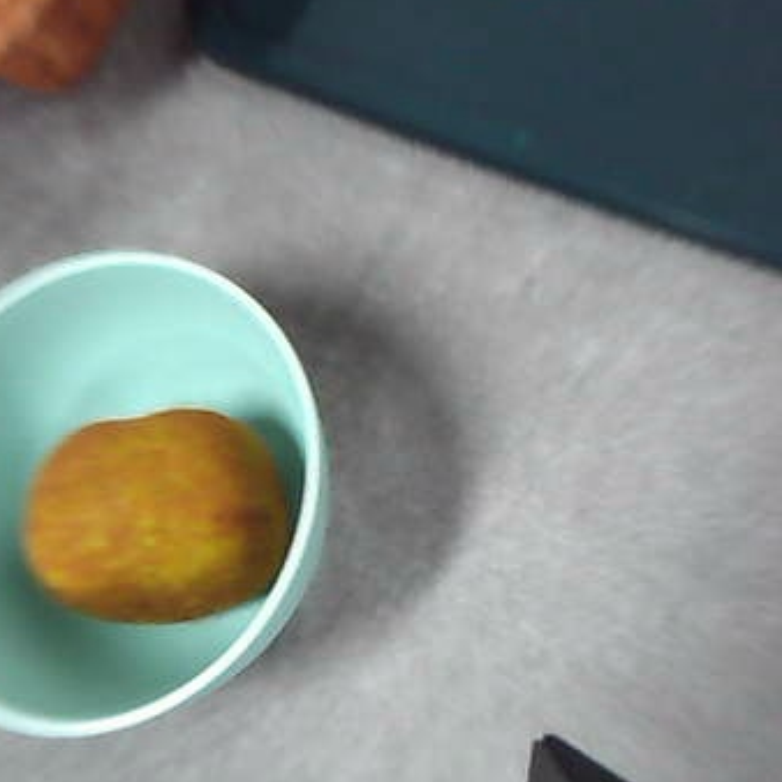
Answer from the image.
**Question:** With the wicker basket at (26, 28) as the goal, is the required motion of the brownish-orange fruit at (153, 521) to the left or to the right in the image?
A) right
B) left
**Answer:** B

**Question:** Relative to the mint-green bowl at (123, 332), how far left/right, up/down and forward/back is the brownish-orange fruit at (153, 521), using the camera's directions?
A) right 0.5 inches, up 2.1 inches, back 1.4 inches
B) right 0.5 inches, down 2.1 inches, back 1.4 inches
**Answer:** B

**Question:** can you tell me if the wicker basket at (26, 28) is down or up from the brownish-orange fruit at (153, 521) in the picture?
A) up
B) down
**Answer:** A

